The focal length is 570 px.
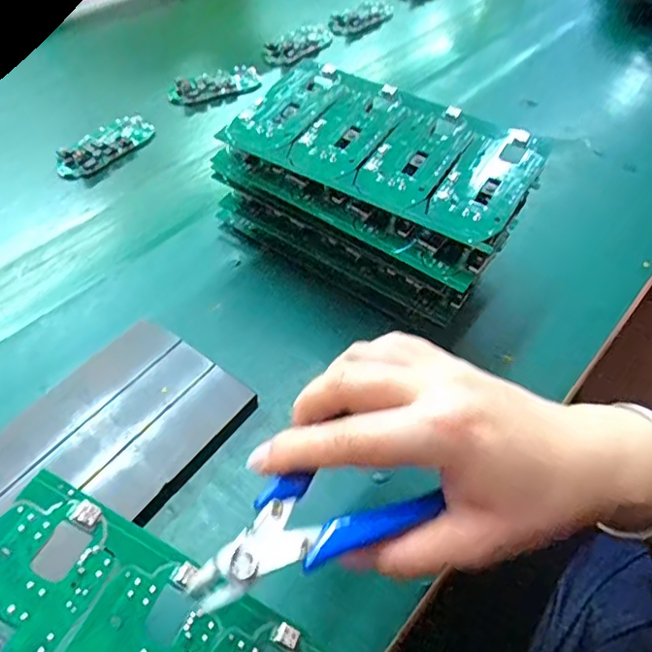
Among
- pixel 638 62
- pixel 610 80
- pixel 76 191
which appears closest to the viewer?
pixel 76 191

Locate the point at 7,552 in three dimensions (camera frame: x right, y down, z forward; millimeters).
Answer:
(-117, 83, 209)

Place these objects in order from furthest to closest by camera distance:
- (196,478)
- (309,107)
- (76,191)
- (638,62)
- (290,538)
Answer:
(638,62) → (76,191) → (309,107) → (196,478) → (290,538)

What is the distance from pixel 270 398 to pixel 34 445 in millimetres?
136

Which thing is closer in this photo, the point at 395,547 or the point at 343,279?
the point at 395,547

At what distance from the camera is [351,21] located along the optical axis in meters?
0.655

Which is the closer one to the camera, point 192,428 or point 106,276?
point 192,428

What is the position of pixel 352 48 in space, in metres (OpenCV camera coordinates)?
(0.031, -0.325, 0.663)

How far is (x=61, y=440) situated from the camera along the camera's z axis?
32.1cm

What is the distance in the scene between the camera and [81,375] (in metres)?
0.354

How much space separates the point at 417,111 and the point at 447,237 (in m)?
0.106

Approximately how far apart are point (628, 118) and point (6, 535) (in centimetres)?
68.4

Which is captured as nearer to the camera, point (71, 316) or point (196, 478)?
point (196, 478)

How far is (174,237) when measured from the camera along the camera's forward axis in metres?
0.437

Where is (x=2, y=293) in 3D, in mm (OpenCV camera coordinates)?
(-231, -23, 406)

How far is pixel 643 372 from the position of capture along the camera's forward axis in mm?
1070

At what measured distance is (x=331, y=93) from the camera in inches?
15.18

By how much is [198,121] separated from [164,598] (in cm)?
44.4

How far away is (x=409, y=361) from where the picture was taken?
250mm

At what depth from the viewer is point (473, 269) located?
1.074ft

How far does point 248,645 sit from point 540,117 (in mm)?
560

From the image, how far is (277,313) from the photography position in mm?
403

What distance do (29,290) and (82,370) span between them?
94mm
